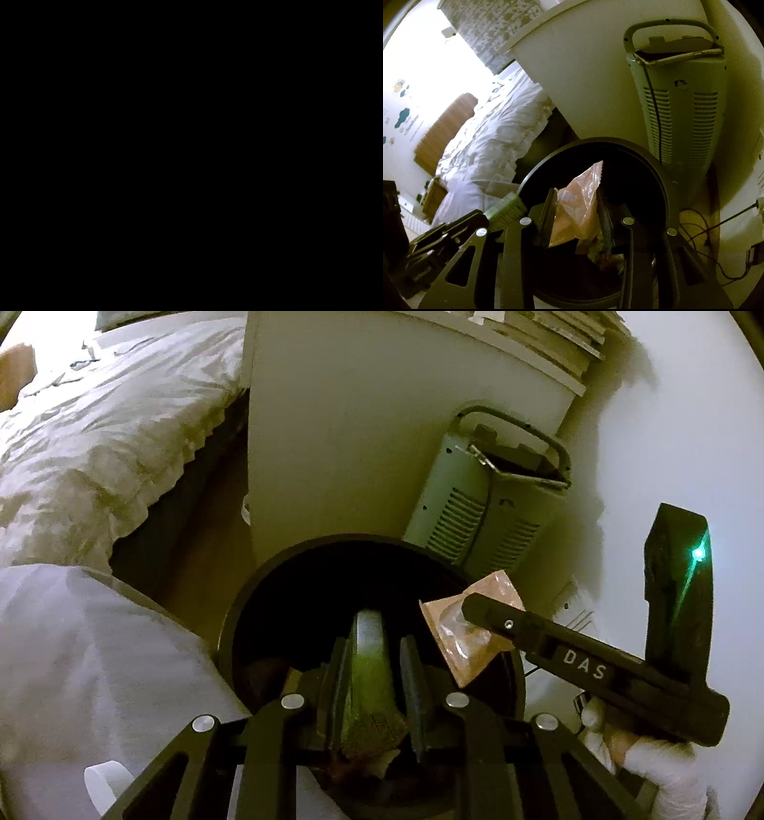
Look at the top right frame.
sensor-to-point at (519, 58) distance:
36 cm
distance the point at (571, 200) to the orange plastic wrapper @ (578, 209):
1 cm
the orange plastic wrapper @ (578, 209) depth:
11 cm
the point at (623, 75) depth from viewpoint:
34 cm
